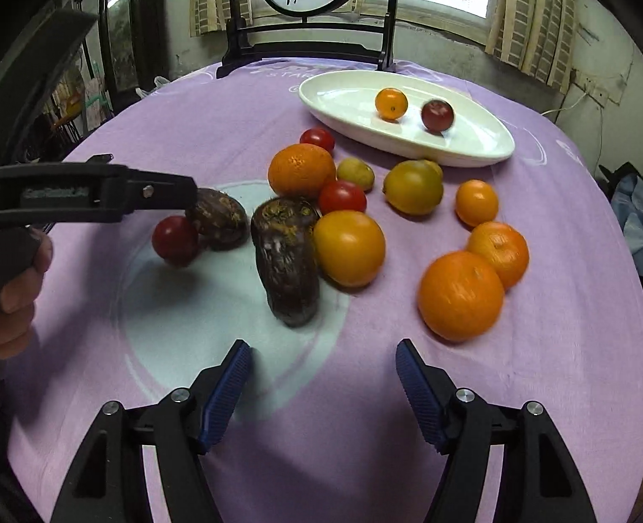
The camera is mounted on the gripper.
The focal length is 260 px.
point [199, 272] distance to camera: 14.6cm
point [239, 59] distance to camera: 45.1cm
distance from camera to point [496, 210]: 15.3cm
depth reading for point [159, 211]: 18.0cm
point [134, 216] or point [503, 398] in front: point [503, 398]
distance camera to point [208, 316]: 12.9cm
